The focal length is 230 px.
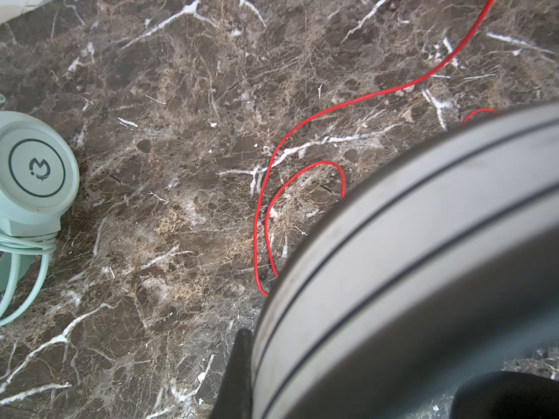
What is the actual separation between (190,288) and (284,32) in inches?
12.36

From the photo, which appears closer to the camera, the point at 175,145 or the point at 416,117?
the point at 175,145

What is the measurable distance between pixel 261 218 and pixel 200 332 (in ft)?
0.442

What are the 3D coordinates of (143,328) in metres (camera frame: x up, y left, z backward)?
(-0.122, 0.150, -0.244)

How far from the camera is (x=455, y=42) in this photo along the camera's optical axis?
1.042 ft

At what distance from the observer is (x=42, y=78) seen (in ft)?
0.867

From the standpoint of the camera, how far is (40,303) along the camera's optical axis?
0.237 m

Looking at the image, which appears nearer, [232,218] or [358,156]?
[232,218]

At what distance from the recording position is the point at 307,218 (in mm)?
275

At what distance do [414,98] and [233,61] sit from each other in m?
0.227

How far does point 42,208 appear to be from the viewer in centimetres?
20.2

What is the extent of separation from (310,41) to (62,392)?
1.550 ft

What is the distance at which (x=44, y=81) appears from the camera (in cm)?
26.4

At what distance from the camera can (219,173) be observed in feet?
0.890

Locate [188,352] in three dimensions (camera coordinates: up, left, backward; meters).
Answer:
(-0.145, 0.100, -0.246)

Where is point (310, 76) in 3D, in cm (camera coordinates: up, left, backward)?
(15.4, -3.7, -29.5)

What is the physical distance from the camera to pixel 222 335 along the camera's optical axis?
0.252 m

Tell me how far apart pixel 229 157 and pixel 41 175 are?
18.4cm

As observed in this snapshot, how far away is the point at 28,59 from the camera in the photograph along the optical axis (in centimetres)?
26.5

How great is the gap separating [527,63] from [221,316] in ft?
1.542

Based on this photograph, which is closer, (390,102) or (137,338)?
(137,338)
